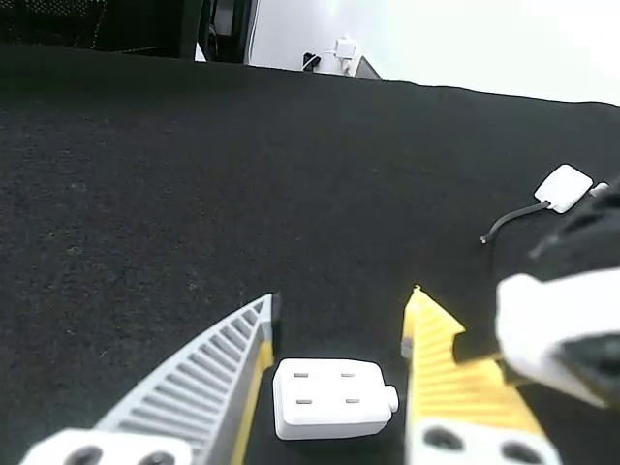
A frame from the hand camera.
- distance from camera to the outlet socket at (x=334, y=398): 18.8 cm.
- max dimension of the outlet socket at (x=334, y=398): 5.6 cm.
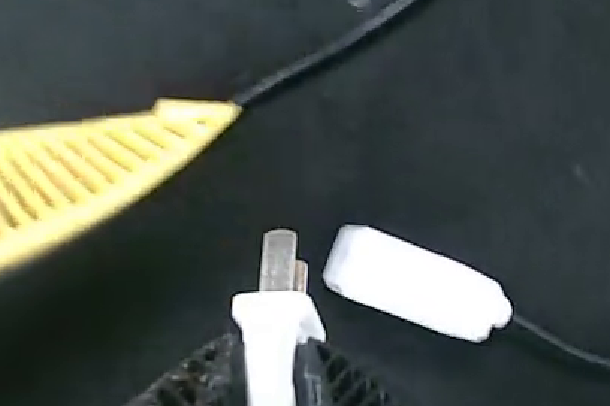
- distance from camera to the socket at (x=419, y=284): 19.3 cm.
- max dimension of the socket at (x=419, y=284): 5.7 cm.
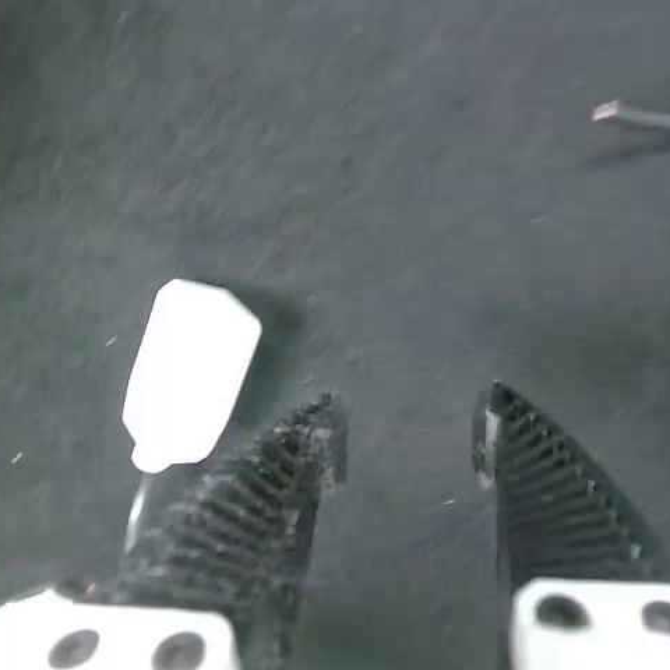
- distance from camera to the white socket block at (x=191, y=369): 20.3 cm.
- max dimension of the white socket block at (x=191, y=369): 6.7 cm.
